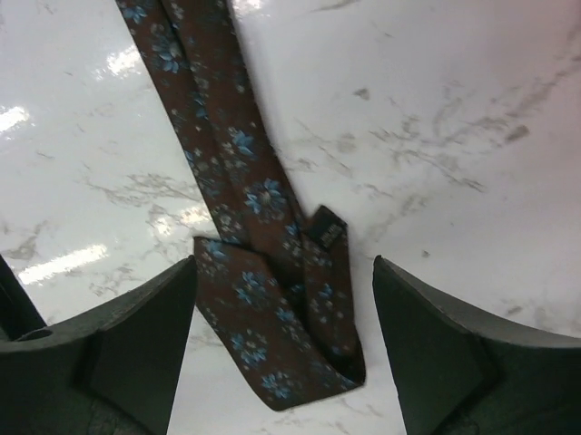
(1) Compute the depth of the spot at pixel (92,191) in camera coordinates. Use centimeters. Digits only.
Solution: 25.6
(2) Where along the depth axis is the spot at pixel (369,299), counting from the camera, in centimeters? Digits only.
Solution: 26.5
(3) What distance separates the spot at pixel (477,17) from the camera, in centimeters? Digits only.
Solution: 20.4
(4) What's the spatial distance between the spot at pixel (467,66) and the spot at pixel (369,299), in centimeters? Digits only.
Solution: 16.8
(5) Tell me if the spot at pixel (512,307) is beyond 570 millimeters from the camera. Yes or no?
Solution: no
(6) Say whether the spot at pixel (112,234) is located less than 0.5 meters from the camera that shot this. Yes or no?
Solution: yes
